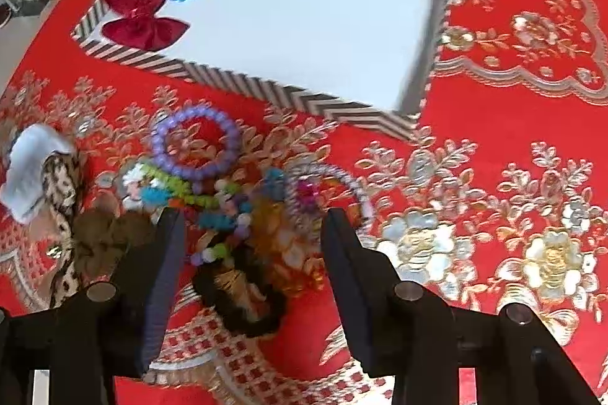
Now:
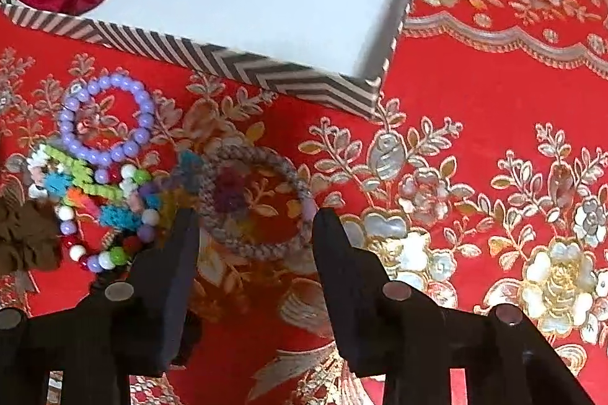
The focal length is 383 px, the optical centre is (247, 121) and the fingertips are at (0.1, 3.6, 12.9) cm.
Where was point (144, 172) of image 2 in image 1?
[235, 185]
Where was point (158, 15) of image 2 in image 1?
[231, 55]
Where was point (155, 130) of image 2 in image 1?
[240, 151]
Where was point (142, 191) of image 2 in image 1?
[235, 200]
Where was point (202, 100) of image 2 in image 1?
[278, 128]
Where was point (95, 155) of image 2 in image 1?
[189, 171]
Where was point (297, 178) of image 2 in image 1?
[356, 187]
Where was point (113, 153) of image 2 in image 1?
[205, 170]
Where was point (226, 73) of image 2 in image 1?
[297, 106]
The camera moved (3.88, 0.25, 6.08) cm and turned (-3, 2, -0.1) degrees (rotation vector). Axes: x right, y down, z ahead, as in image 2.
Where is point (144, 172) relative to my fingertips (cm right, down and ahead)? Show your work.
In image 1: (235, 185)
Lens distortion: small
Corrected for the turn = (235, 185) rotated by (3, -2, 0.1) degrees = (222, 165)
Parallax in x = 222 − 144 = 78 px
Pixels from centre = 222 − 247 = -25 px
Depth = (focal length × move right − pixels from centre × move ahead) ÷ parallax = (383 × 3.88 − (-25) × 6.08) ÷ 78 = (1486.04 − (-152)) ÷ 78 = 1638.04 ÷ 78 = 21.0 cm
Right of the camera ≈ -5.8 cm
Down from the camera ≈ 2.9 cm
From the fingertips = (right, down, depth) − fingertips = (-5.8, 2.9, 21.0) − (0.1, 3.6, 12.9) = (-5.9, -0.7, 8.1) cm
Between the fingers? no
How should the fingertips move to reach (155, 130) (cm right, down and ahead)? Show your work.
In image 1: (240, 151)
Lens distortion: small
Corrected for the turn = (240, 151) rotated by (3, -2, 0.1) degrees = (227, 131)
Parallax in x = 227 − 155 = 72 px
Pixels from centre = 227 − 247 = -20 px
Depth = (focal length × move right − pixels from centre × move ahead) ÷ parallax = (383 × 3.88 − (-20) × 6.08) ÷ 72 = (1486.04 − (-121.6)) ÷ 72 = 1607.64 ÷ 72 = 22.3 cm
Right of the camera = (x − centre x) × depth ÷ focal length = (155 − 247) × 22.3 ÷ 383 = -5.4 cm
Down from the camera = (y − centre y) × depth ÷ focal length = (130 − 121) × 22.3 ÷ 383 = 0.5 cm
From the fingertips = (right, down, depth) − fingertips = (-5.4, 0.5, 22.3) − (0.1, 3.6, 12.9) = (-5.5, -3.1, 9.4) cm
Between the fingers? no
